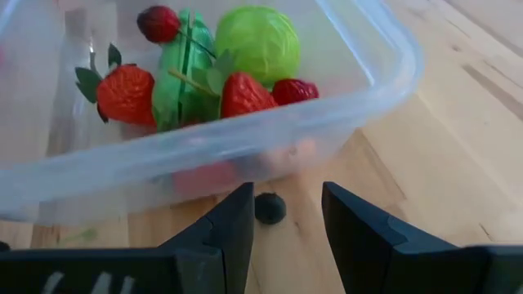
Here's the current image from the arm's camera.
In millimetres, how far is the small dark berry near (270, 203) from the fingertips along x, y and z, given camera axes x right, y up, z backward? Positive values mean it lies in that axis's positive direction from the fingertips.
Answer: [-9, -6, -8]
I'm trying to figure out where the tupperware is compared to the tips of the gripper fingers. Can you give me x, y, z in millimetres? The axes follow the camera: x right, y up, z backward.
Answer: [-137, 26, -47]
